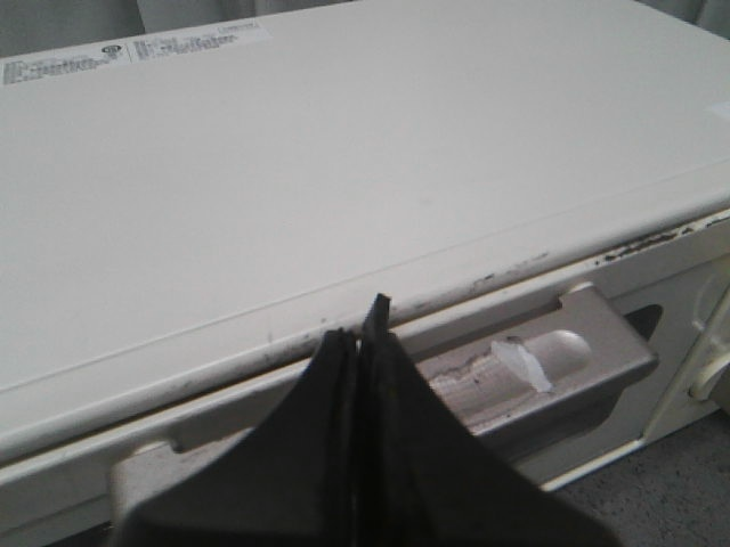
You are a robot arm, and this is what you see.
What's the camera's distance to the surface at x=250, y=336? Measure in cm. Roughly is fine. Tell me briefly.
Looks like 13 centimeters.

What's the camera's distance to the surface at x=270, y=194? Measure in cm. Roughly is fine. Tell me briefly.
Looks like 18 centimeters.

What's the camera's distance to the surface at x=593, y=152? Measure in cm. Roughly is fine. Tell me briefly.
Looks like 20 centimeters.

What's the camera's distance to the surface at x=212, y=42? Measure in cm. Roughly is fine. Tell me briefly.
Looks like 27 centimeters.

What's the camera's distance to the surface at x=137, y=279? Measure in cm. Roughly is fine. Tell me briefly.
Looks like 15 centimeters.

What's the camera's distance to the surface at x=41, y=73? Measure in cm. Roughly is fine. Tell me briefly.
Looks like 26 centimeters.

